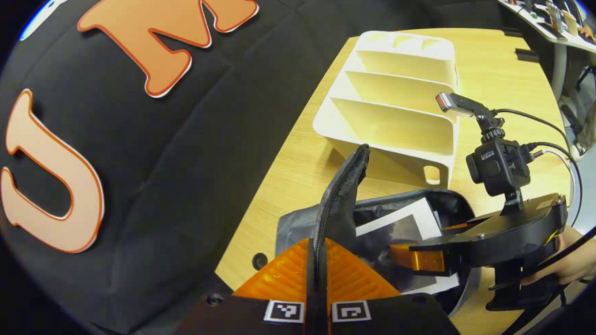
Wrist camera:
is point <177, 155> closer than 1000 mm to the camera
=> yes
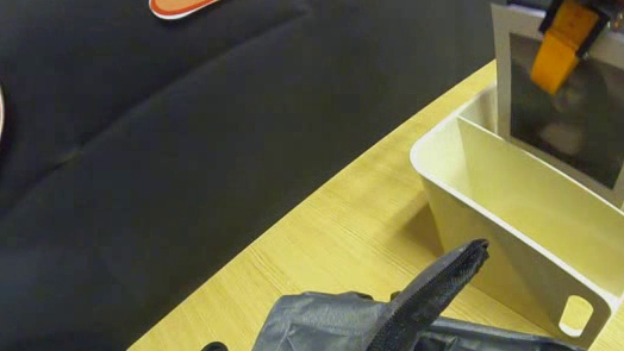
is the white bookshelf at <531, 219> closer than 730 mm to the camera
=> yes
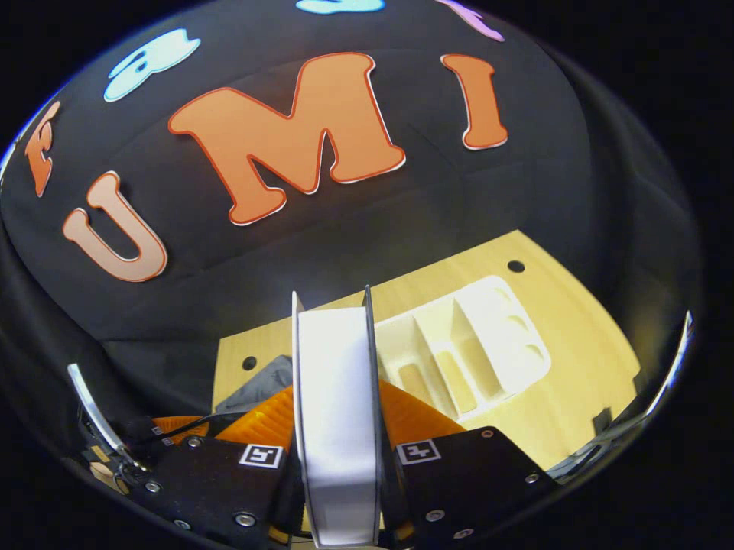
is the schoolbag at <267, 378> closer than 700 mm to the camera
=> yes
